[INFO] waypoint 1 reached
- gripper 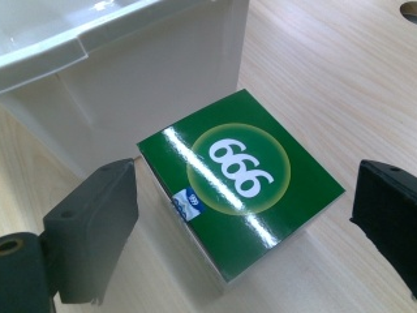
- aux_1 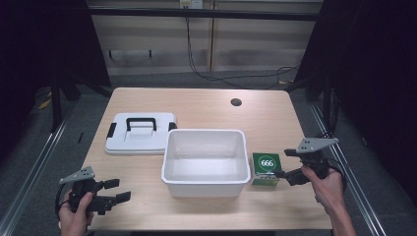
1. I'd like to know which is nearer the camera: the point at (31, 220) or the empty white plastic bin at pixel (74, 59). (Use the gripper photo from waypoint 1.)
The empty white plastic bin at pixel (74, 59)
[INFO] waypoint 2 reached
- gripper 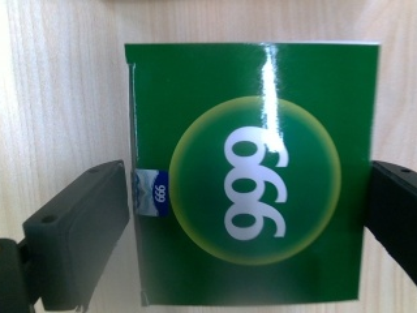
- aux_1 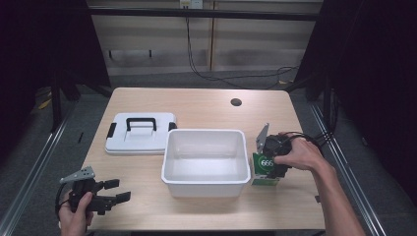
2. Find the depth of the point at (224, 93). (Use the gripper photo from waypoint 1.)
9.5 in
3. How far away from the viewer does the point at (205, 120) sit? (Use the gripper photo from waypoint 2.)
3.1 in
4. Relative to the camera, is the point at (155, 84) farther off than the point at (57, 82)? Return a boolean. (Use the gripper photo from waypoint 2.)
False
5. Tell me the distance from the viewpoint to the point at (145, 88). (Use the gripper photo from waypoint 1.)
7.0 in
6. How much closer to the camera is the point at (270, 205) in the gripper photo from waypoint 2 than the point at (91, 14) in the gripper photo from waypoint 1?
10.8 in
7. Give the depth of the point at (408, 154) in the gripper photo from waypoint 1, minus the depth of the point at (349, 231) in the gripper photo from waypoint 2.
5.8 in
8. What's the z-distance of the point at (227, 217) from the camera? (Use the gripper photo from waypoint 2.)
3.2 in
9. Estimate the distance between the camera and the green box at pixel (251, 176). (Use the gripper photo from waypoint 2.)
3.2 in
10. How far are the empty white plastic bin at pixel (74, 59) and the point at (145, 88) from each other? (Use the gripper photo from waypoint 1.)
2.1 in
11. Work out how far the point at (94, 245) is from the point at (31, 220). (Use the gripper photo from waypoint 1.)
7.0 in
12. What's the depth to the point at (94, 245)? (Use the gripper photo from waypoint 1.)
2.8 in
